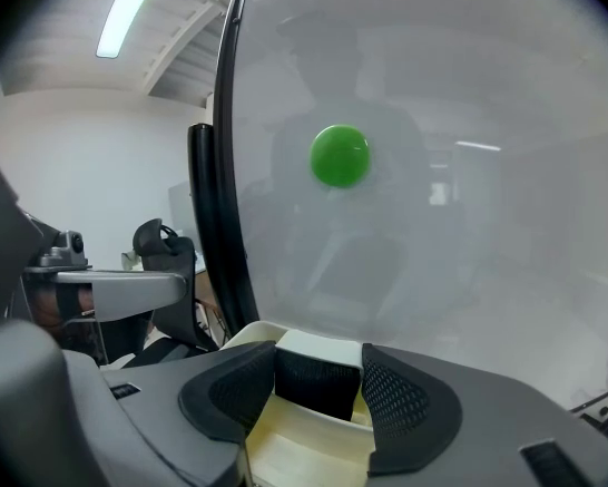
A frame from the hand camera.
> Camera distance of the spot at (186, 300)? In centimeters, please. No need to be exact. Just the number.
72
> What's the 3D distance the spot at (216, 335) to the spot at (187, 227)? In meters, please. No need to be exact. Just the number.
1.50
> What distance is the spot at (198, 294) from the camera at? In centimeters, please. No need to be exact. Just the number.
78
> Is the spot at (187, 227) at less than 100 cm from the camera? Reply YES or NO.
NO
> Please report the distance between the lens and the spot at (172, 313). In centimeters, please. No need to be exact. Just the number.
72
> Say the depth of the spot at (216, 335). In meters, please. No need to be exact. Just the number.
1.08
